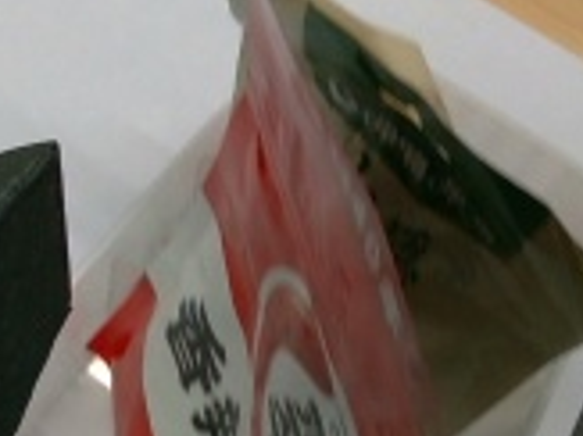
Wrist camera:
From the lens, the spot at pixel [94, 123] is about 348 mm away.
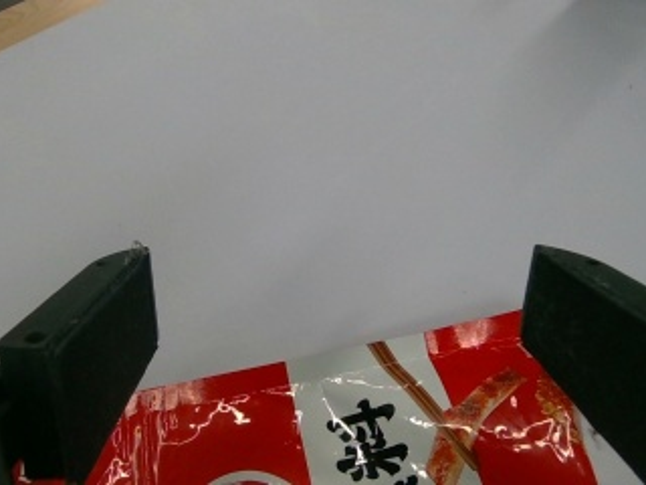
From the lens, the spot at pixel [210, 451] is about 161 mm away.
